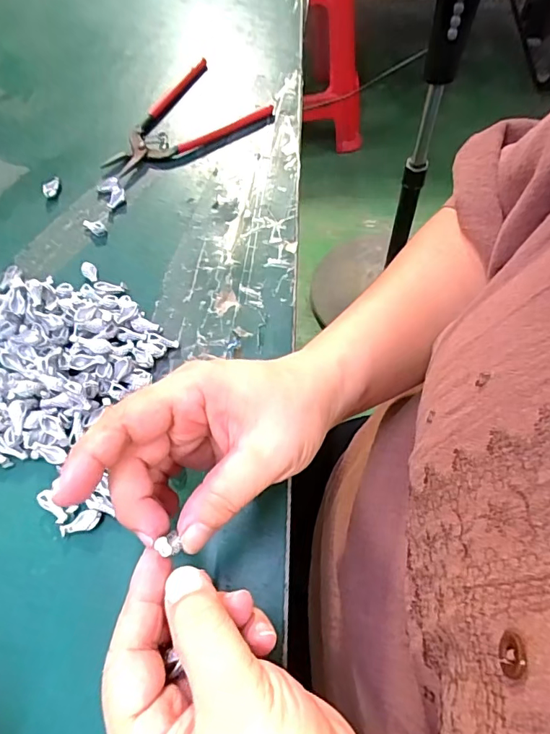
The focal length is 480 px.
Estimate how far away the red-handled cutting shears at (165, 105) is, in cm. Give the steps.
Opposite edges: (100, 168), (206, 62)
True size across the view ~ 13.5 cm
Size in pixels = sqrt((206 - 100)**2 + (168 - 62)**2) = 150 px
Depth = focal length * true size / size in pixels = 480 * 13.5 / 150 = 43.2 cm
